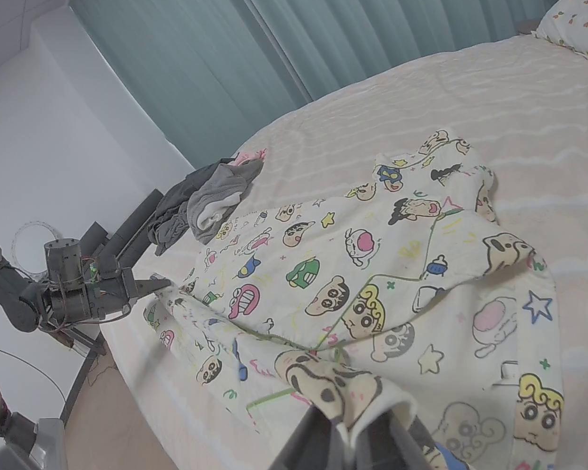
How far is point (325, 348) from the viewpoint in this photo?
0.20 metres

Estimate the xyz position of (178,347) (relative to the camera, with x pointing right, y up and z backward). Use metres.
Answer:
(-0.171, -0.156, -0.323)

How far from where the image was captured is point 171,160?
248.4cm

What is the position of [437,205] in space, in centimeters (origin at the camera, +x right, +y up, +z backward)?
(15.6, 3.6, -24.0)

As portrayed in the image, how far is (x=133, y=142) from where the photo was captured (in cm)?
222.1

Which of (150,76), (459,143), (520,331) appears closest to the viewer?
(520,331)

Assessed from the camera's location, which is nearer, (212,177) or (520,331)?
(520,331)

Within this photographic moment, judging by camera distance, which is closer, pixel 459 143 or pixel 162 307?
pixel 459 143

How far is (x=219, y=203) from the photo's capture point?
0.63m

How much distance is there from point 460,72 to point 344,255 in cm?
68.4

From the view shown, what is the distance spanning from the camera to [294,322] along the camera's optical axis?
9.67 inches

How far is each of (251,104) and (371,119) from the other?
4.952 feet

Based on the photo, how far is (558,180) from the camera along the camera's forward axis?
0.16 metres

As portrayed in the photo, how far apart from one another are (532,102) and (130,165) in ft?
9.36

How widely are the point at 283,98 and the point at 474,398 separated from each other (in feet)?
6.26

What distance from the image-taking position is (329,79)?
143.6 cm

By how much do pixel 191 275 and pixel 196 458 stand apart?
0.36 metres

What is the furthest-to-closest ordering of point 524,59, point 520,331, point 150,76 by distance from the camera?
point 150,76 > point 524,59 > point 520,331

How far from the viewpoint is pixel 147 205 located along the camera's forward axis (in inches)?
91.89

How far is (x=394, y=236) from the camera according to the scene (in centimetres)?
24.2

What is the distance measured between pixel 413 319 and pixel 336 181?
0.30 m

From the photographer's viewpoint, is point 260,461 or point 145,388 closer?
point 260,461

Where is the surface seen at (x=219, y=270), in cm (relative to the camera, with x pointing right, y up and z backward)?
(-13.7, -6.3, -44.7)
